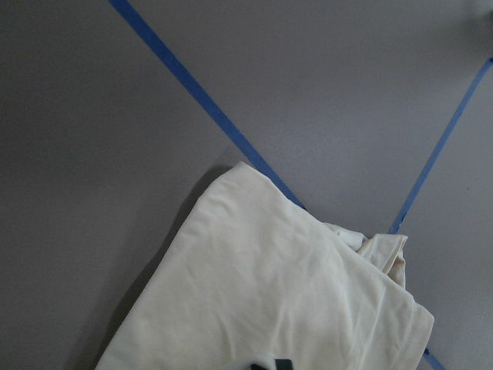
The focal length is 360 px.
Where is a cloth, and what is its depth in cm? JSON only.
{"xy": [254, 277], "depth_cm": 25.9}
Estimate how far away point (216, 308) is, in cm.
24.7
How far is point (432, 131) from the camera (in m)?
0.398
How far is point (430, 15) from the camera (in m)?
0.399
